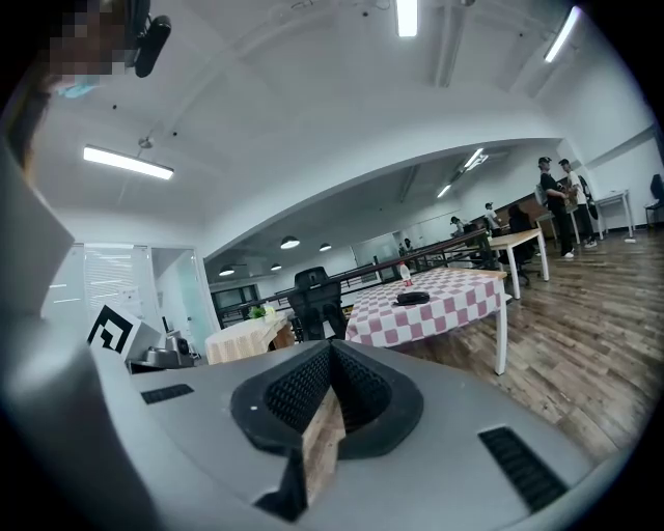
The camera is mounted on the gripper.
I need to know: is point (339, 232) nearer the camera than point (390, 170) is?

nope

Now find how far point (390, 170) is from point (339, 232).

13.2 ft

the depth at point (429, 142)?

5.1 ft

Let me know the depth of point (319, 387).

0.3 ft

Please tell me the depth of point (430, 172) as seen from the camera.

12.7 ft

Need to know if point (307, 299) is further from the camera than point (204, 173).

nope

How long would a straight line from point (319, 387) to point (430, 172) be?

18.5 ft

